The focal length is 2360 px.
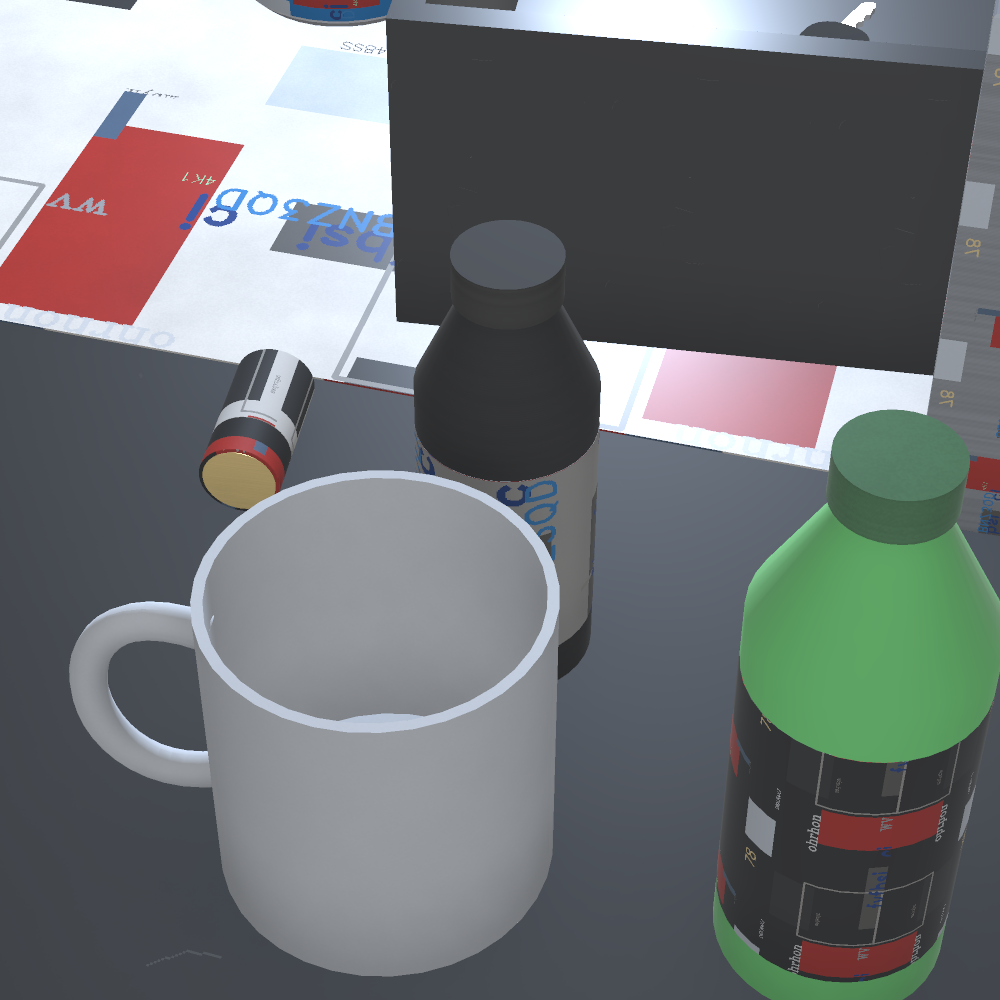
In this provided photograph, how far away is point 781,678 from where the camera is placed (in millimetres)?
535

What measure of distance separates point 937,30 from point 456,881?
488 millimetres

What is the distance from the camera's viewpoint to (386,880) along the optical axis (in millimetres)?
587

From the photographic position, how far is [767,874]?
580 millimetres

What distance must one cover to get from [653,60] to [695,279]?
0.277ft

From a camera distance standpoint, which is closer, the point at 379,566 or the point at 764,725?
the point at 764,725

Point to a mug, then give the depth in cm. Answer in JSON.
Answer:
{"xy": [363, 645], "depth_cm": 65.6}

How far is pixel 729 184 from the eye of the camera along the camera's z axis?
0.753 meters

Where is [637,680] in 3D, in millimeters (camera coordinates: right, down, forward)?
(40, 53, 691)

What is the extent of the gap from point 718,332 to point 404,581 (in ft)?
0.656

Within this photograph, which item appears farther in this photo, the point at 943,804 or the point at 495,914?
the point at 495,914

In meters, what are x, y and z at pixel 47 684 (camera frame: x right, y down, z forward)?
(-0.132, 0.054, 0.689)

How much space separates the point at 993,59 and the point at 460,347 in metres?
0.160

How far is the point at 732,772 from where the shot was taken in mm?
580

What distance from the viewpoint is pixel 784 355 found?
79.6 cm

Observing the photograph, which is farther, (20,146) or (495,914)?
(20,146)

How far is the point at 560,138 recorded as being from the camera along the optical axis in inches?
29.57

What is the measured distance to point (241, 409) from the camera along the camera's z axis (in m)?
0.741
